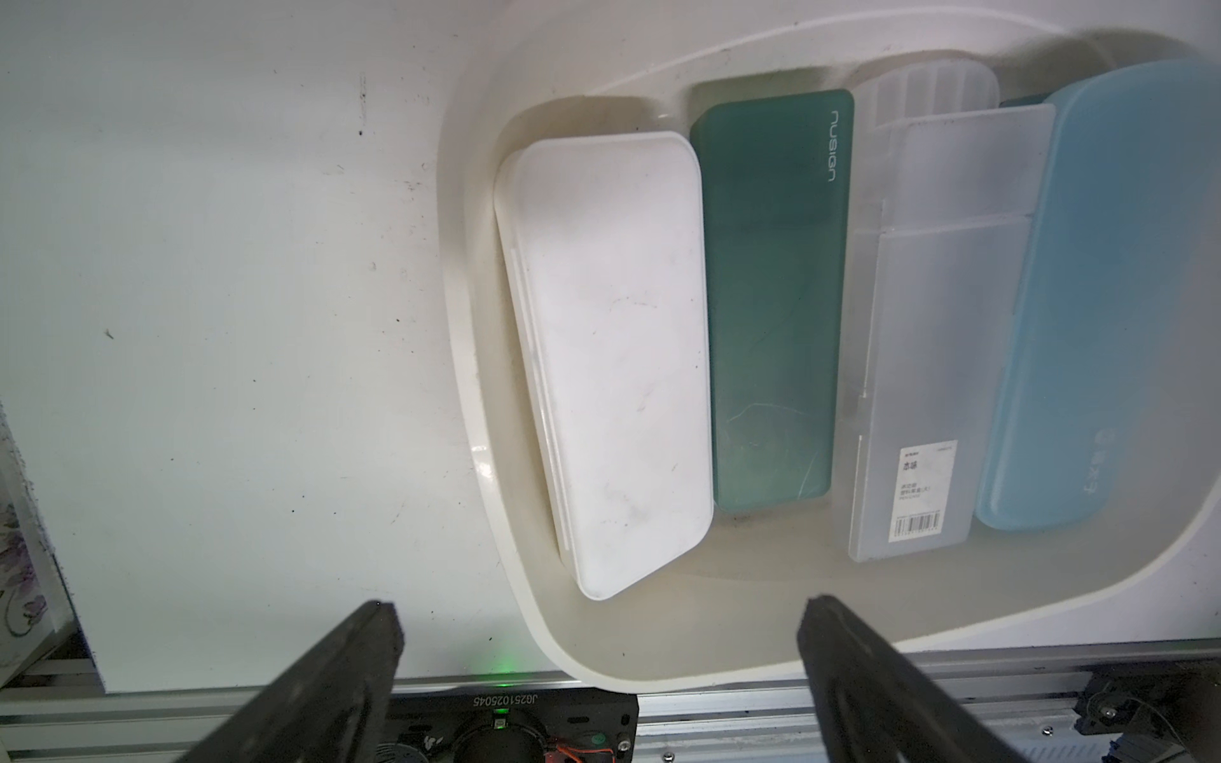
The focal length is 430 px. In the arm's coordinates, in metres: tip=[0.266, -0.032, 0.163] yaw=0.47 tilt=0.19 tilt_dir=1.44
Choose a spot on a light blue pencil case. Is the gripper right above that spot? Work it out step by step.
Light blue pencil case: at (1111, 297)
Where the gripper would land: (581, 424)
Error right in the picture ≈ 0.261 m
Error up in the picture ≈ 0.047 m
Picture right, in the arm's axes = (cos(yaw), sin(yaw)) = (cos(0.47), sin(0.47)) = (0.892, 0.453)
Picture up, in the arm's axes = (-sin(yaw), cos(yaw)) = (-0.453, 0.892)
Move = error right × picture right + error up × picture up = 0.261 × (0.892, 0.453) + 0.047 × (-0.453, 0.892) = (0.212, 0.160) m
New position = tip + move = (0.266, -0.032) + (0.212, 0.160) = (0.478, 0.128) m
Length of the move = √(0.212² + 0.160²) = 0.266 m
Lined up (within 0.02 m)? 0.266 ≥ 0.02, so no
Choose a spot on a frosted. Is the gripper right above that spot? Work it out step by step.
Frosted: at (939, 371)
Where the gripper would land: (581, 424)
Error right in the picture ≈ 0.181 m
Error up in the picture ≈ 0.014 m
Picture right, in the arm's axes = (cos(yaw), sin(yaw)) = (cos(0.47), sin(0.47)) = (0.892, 0.453)
Picture up, in the arm's axes = (-sin(yaw), cos(yaw)) = (-0.453, 0.892)
Move = error right × picture right + error up × picture up = 0.181 × (0.892, 0.453) + 0.014 × (-0.453, 0.892) = (0.155, 0.094) m
New position = tip + move = (0.266, -0.032) + (0.155, 0.094) = (0.421, 0.062) m
Length of the move = √(0.155² + 0.094²) = 0.181 m
Lined up (within 0.02 m)? 0.181 ≥ 0.02, so no
